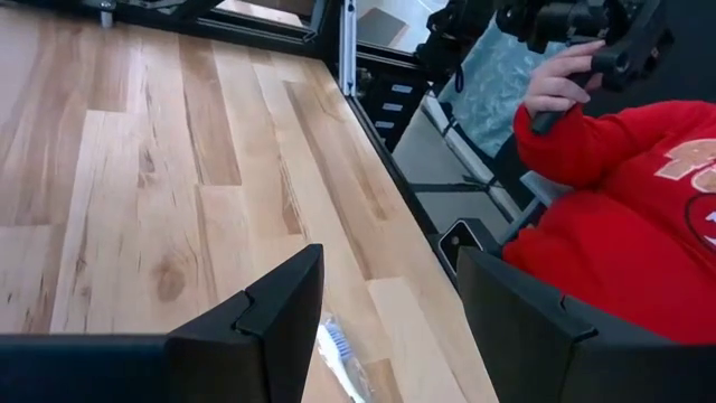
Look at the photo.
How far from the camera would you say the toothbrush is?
about 26.8 centimeters
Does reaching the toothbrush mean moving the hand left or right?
left
